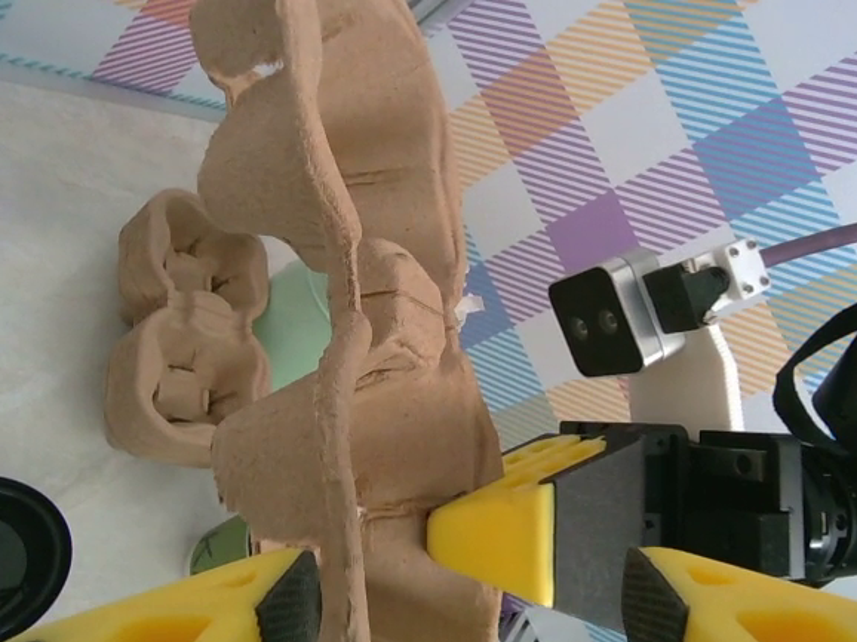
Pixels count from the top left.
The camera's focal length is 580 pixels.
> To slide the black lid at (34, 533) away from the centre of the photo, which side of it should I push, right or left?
right
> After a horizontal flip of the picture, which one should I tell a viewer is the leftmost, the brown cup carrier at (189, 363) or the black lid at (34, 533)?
the brown cup carrier
